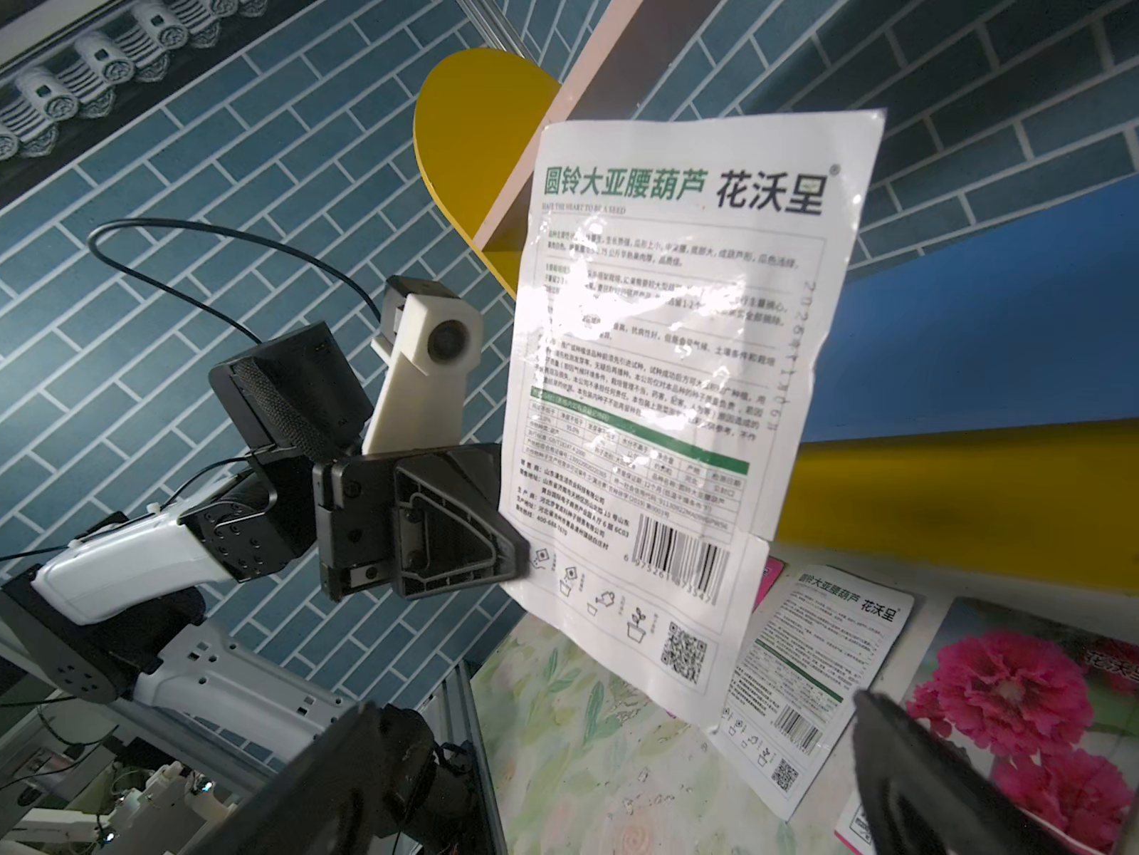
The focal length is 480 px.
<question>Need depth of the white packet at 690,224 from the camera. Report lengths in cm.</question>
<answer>Approx. 13.6 cm</answer>
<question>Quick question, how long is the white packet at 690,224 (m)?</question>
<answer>Approx. 0.165 m</answer>
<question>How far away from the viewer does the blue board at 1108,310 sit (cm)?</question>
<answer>Approx. 25.2 cm</answer>
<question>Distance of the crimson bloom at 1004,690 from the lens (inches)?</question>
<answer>Approx. 11.4 in</answer>
